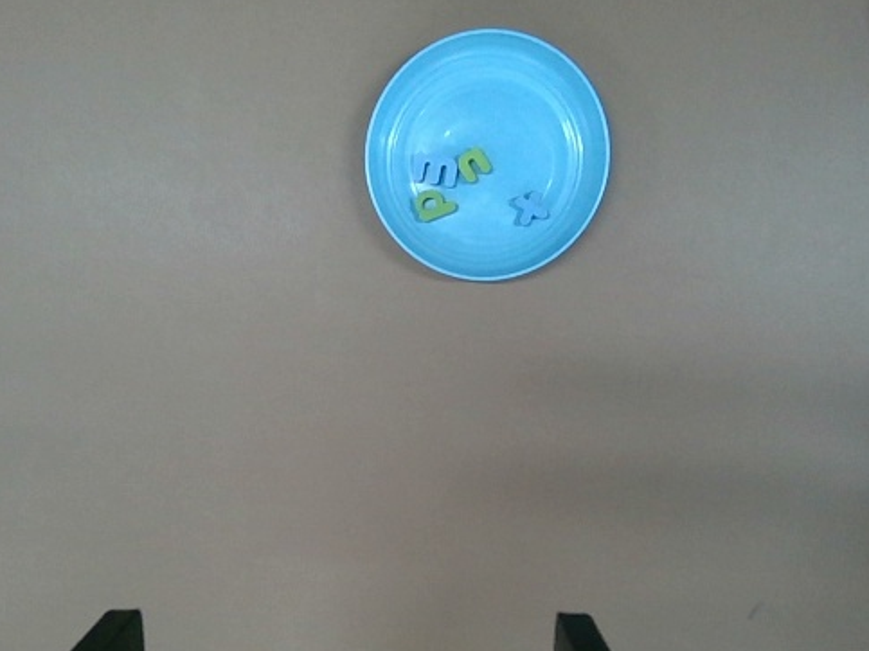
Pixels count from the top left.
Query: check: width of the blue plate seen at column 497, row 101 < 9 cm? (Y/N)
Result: N
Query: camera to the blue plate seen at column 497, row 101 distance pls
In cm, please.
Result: 58.0
